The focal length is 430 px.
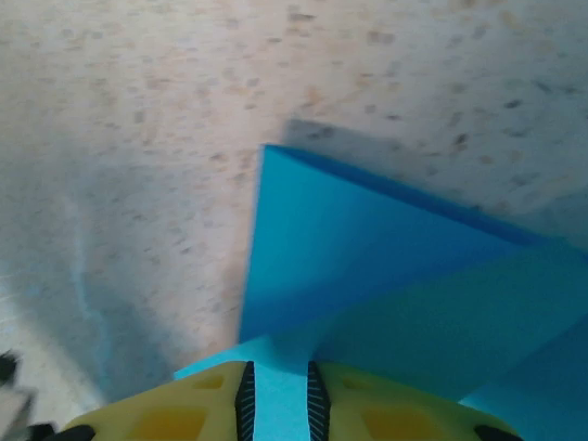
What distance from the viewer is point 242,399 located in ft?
0.258

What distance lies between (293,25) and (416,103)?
37mm

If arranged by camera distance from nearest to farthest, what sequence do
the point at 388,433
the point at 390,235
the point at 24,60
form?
the point at 388,433 → the point at 390,235 → the point at 24,60

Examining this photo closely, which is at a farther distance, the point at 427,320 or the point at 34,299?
the point at 34,299

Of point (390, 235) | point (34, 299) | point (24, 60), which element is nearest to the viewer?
point (390, 235)

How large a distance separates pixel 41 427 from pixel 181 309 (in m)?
0.096

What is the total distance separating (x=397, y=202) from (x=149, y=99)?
0.099 meters

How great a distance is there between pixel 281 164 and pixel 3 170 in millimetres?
241

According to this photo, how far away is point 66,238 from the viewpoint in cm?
21.6

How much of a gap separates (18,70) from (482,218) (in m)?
0.235

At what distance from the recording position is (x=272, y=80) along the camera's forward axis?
109mm

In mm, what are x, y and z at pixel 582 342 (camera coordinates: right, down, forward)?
(50, 21, 76)

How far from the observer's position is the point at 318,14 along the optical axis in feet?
0.318

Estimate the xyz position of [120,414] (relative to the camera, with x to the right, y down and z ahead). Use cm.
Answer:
(-2.7, 3.0, 6.4)

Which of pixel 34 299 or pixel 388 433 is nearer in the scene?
pixel 388 433

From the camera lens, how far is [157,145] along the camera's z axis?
14.7cm

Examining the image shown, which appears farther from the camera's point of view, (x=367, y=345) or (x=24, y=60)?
(x=24, y=60)

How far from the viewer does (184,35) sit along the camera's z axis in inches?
4.98

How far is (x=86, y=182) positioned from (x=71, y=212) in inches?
1.07

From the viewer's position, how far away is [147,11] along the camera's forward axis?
136mm

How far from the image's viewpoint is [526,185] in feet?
0.254

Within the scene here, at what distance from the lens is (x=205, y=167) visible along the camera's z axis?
133 millimetres

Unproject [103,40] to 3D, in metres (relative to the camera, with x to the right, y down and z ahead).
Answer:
(-0.072, -0.068, 0.156)
